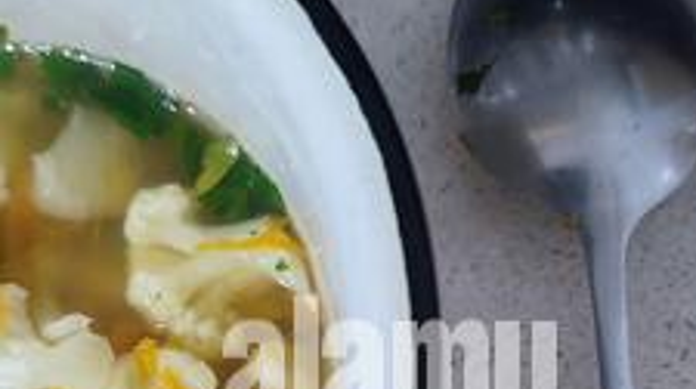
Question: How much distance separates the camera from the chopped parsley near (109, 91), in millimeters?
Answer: Around 422 millimeters

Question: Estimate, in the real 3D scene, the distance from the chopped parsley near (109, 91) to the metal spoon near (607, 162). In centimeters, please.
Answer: Around 8.1 centimeters

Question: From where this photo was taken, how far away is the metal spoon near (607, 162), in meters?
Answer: Around 0.415 meters

